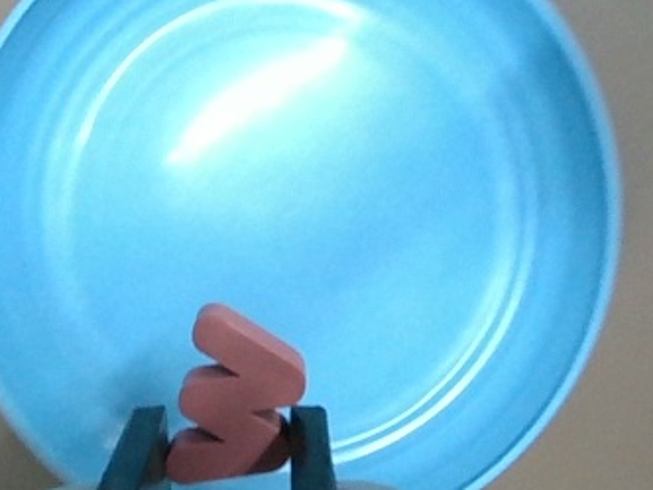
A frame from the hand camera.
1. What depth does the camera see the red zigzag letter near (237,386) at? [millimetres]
150 mm
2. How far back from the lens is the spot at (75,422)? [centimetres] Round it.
22 cm
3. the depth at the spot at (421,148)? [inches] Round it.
10 in
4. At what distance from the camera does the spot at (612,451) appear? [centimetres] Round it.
27 cm
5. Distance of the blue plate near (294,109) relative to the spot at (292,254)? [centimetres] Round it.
5 cm
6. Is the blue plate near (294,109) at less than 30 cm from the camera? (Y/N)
Y
